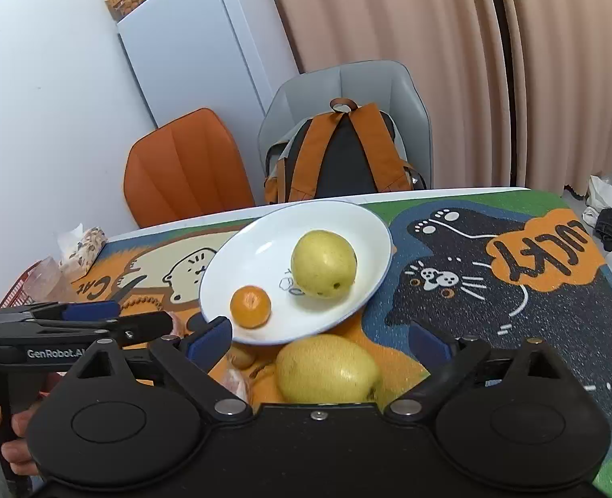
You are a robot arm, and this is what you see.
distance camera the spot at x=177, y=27 That's 80.8 centimeters.
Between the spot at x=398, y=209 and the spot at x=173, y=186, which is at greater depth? Looks like the spot at x=173, y=186.
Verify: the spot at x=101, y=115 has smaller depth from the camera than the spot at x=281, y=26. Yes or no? yes
